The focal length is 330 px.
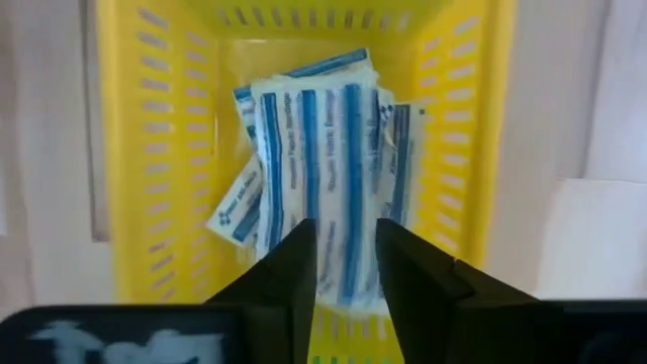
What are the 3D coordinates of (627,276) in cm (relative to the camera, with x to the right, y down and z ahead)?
(14.6, 4.6, 15.6)

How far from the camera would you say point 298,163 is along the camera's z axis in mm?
134

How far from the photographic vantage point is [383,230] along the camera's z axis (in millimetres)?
97

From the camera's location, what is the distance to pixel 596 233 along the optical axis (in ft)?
0.503

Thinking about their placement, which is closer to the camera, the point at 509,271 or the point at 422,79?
the point at 422,79

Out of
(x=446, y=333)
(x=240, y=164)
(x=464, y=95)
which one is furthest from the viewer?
(x=240, y=164)

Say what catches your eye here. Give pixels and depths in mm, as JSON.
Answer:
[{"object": "yellow bin", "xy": [130, 153], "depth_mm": 100}]

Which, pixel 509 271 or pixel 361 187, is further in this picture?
pixel 509 271

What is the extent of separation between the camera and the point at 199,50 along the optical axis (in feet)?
0.430

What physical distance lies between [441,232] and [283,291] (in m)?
0.074

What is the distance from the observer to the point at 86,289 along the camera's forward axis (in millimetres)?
167

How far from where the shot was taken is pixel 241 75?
0.474 feet

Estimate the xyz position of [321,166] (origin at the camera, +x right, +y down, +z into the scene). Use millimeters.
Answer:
(0, -5, 131)

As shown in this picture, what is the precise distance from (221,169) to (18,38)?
110mm

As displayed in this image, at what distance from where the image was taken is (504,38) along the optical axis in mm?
88

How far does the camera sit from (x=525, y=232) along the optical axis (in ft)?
0.507

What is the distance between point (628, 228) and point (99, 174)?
252 mm

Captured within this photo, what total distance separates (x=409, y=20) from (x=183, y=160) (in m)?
0.102
